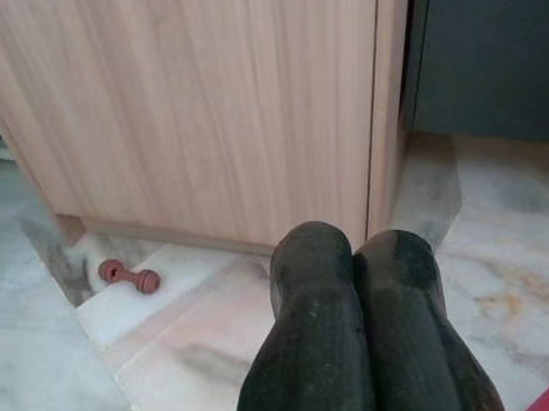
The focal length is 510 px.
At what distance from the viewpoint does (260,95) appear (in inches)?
24.67

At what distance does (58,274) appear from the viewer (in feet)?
3.014

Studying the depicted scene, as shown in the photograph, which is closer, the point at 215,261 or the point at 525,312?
the point at 525,312

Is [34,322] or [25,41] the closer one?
[25,41]

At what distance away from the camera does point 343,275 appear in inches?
3.29

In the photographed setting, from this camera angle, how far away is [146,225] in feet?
2.843

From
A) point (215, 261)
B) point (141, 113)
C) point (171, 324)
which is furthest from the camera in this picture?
point (215, 261)

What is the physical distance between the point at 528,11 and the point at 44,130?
0.682 meters

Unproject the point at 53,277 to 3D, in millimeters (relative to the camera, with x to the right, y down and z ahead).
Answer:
(-387, 128, 915)

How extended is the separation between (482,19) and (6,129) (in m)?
0.694

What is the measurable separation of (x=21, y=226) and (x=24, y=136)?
0.288 metres

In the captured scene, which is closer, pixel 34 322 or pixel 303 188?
pixel 303 188

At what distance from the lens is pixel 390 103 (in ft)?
2.034

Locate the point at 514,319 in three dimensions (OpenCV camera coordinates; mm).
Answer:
(373, 177, 760)

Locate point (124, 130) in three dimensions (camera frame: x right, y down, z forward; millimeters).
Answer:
(-208, -103, 734)

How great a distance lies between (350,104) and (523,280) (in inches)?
18.11

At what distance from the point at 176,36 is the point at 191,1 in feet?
0.164

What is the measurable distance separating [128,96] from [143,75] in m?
0.045

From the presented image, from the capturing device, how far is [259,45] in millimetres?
581

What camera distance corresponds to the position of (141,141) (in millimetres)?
739

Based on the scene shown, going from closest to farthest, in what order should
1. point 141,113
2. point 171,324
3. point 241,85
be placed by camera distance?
point 241,85
point 141,113
point 171,324

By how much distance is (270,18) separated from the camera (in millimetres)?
556

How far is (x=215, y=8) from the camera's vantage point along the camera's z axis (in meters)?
0.568
